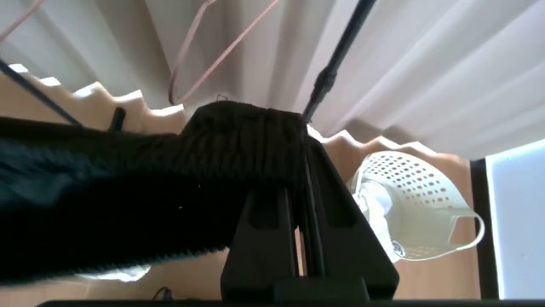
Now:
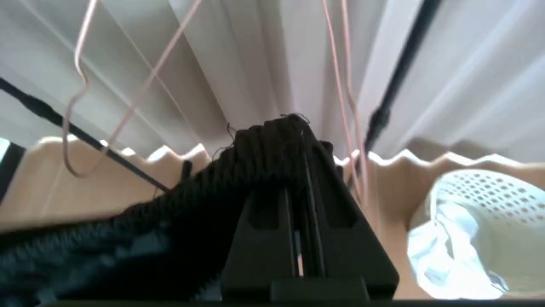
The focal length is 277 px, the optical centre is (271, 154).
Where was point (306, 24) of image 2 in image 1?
out of view
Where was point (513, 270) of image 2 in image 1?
[412, 241]
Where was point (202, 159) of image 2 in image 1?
[138, 108]
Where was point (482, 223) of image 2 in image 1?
[395, 202]
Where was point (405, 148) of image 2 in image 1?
[344, 129]
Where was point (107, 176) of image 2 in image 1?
[19, 111]
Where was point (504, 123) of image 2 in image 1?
[429, 115]
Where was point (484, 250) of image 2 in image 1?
[393, 223]
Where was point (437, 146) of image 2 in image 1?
[371, 129]
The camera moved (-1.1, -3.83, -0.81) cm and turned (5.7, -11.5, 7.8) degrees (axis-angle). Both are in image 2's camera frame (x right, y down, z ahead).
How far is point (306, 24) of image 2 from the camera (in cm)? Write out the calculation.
In image 1: out of view, so can't triangulate
Depth ≈ 63.6 cm
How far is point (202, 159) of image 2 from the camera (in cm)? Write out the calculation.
In image 1: (138, 108)
Lens distortion: small
With the camera's turn undone = (138, 108) rotated by (-5.7, 11.5, -7.8) degrees = (199, 152)
Disparity in y = 152 − 159 = -7 px, too small to triangulate
Depth ≈ 142.6 cm
